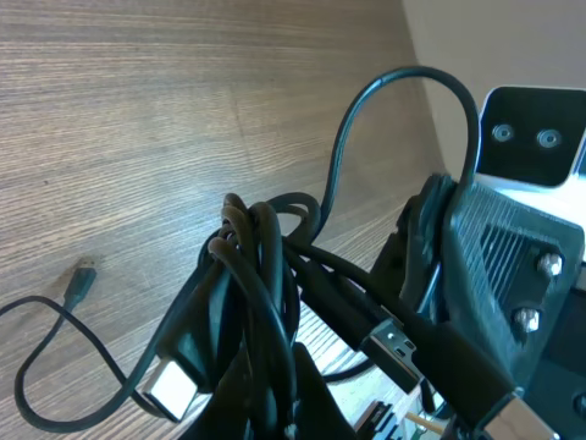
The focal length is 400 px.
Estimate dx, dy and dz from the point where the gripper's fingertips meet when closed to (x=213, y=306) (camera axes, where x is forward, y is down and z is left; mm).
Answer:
(1, -13, 15)

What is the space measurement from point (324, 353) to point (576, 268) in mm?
370

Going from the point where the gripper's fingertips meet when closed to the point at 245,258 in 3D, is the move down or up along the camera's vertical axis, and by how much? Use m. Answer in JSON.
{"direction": "up", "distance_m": 0.025}

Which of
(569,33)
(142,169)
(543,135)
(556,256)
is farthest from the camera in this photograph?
(569,33)

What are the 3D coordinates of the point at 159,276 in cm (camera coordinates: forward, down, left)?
(33.7, 4.9, 11.6)

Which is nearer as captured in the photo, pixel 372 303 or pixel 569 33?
pixel 372 303

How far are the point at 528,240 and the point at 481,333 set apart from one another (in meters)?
0.035

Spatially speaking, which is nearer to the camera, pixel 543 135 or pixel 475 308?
pixel 475 308

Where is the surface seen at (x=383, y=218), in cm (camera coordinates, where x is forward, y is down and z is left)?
(59.9, -0.3, -13.5)

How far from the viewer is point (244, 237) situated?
0.100 meters

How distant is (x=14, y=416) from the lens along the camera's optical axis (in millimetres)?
253

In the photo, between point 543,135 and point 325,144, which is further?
point 325,144

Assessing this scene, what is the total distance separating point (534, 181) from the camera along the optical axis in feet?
0.562

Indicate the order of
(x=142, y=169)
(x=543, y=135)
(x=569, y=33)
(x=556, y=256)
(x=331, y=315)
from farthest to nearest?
(x=569, y=33) > (x=142, y=169) > (x=543, y=135) > (x=556, y=256) > (x=331, y=315)

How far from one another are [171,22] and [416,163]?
1.540ft

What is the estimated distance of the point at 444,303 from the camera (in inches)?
4.83

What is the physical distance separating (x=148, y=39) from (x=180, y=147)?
10.1 cm

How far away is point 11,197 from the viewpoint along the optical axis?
266 mm

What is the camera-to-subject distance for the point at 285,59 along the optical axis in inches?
18.97

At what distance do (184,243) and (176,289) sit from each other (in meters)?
0.041

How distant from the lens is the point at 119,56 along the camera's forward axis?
0.332m

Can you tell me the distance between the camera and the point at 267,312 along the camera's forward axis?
0.274 feet

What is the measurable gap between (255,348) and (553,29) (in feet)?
2.418

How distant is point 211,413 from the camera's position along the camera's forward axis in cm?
6.0

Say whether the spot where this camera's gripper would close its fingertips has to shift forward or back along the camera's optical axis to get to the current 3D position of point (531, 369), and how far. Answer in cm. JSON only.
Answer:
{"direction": "forward", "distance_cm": 3.9}

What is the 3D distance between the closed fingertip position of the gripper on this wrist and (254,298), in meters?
0.020

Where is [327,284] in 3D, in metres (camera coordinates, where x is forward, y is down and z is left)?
(0.109, 0.018, -0.009)
